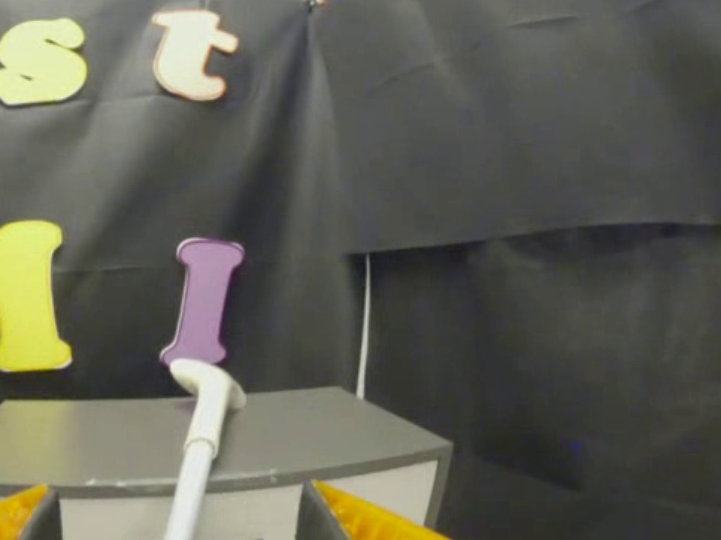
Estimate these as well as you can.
Which is closer to the camera if you compare the spot at pixel (x=111, y=312) and the grey cabinet seen at (x=115, y=440)?
grey cabinet seen at (x=115, y=440)

Find the distance between the spot at pixel (x=551, y=537) and the camera. In cm, please. Leave out the unit.
63

The spot at pixel (x=50, y=63) — depth in cm? Leave out the unit.
77

Compute the depth difference, the spot at pixel (x=275, y=79) minus the spot at pixel (x=273, y=524). In cm, please. Leave out the unit.
61

Which of the spot at pixel (x=61, y=208) and the spot at pixel (x=206, y=84) is at the front, depth-wise?
spot at pixel (x=61, y=208)

